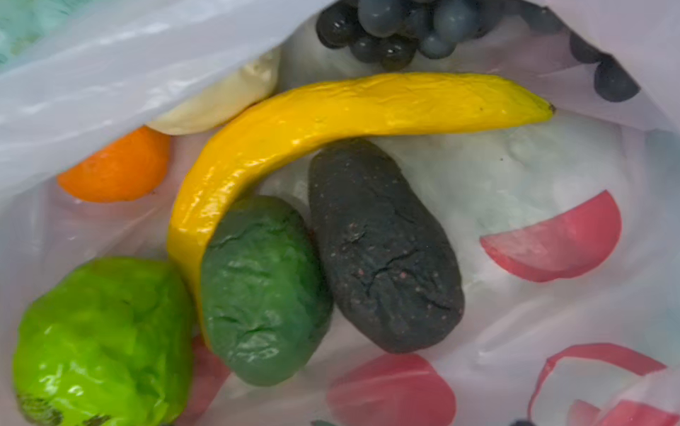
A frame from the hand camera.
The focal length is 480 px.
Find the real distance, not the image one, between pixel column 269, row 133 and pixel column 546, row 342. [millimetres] 152
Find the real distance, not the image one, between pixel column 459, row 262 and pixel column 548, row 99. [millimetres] 82
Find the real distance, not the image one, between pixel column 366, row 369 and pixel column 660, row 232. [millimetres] 143
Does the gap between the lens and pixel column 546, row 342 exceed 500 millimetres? Nope
